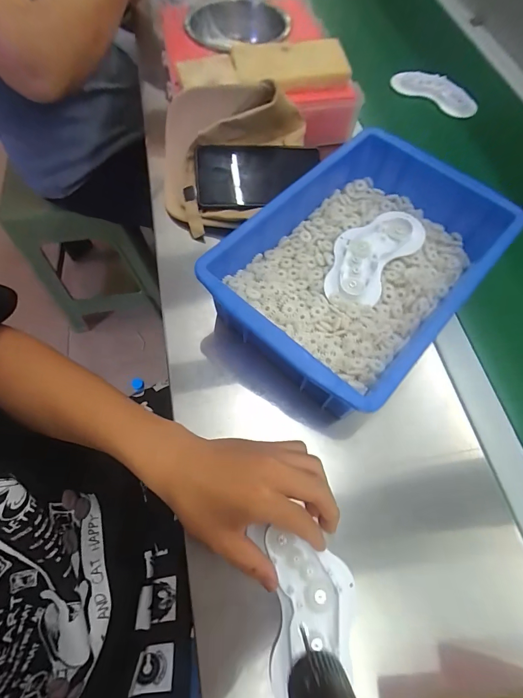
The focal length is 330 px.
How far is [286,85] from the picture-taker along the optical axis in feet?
1.47

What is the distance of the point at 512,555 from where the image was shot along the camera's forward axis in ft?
3.63

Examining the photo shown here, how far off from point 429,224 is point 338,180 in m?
0.12

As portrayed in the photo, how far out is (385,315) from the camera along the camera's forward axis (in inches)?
14.08

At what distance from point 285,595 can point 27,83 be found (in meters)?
0.71

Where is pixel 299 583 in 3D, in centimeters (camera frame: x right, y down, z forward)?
(3.2, 19.6, 27.9)

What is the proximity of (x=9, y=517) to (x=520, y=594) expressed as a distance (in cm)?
138.8

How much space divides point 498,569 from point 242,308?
1.36 metres

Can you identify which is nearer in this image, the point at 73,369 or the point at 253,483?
the point at 253,483

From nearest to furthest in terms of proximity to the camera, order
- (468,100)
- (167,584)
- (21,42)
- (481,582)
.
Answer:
(167,584) < (21,42) < (468,100) < (481,582)

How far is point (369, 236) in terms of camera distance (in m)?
0.40

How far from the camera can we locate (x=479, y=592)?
3.514 feet

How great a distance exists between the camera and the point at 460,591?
109.9 centimetres

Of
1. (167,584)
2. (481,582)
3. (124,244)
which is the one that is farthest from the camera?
(481,582)

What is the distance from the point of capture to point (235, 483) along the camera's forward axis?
25.0cm

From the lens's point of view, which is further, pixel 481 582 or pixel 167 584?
pixel 481 582

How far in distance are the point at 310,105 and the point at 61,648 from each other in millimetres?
651

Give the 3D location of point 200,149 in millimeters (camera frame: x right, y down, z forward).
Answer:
(-80, -259, 433)

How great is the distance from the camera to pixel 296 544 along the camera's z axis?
0.29 meters

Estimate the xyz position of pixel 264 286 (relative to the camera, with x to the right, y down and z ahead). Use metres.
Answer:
(0.003, -0.066, 0.350)

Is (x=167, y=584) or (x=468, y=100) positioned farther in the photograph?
(x=468, y=100)

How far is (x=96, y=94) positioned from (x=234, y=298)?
655 millimetres

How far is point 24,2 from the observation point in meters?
0.45
